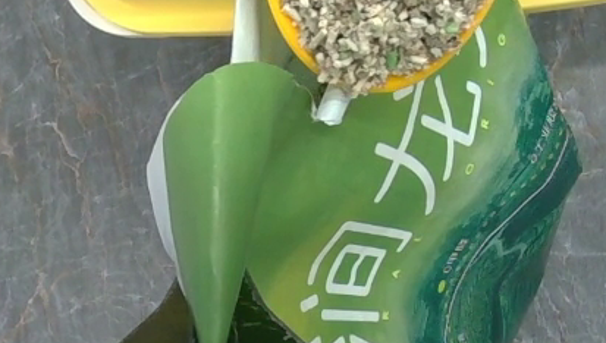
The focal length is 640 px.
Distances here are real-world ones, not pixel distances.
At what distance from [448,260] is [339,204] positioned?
0.074 meters

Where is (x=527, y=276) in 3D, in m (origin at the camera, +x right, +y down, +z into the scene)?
(0.097, 0.046, 0.291)

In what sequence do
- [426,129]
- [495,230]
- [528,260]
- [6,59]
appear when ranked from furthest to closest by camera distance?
[6,59]
[528,260]
[495,230]
[426,129]

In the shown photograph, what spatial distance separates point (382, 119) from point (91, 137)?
1.107ft

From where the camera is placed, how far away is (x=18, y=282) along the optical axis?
473 mm

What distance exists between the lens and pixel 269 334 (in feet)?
0.312

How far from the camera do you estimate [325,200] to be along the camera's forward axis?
0.164 meters

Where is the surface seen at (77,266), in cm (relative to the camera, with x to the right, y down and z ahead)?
(-16.9, 7.1, 45.6)

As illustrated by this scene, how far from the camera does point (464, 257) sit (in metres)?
0.235

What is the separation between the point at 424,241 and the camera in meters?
0.210

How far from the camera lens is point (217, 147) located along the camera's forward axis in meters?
0.097

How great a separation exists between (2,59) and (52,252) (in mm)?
162

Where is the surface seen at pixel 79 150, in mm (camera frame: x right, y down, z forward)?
(-166, -16, 457)

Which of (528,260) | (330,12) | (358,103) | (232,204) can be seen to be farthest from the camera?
(528,260)

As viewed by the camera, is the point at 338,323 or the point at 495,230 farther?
the point at 495,230

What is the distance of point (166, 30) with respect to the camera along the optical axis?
0.331 metres

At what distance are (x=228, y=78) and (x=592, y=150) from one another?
294 mm

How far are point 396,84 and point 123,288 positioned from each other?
13.92 inches

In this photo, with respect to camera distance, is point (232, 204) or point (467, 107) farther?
point (467, 107)

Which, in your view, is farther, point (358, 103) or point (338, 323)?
point (338, 323)

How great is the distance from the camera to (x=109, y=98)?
0.449 metres

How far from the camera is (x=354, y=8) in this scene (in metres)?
0.131

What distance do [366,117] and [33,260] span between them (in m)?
0.391
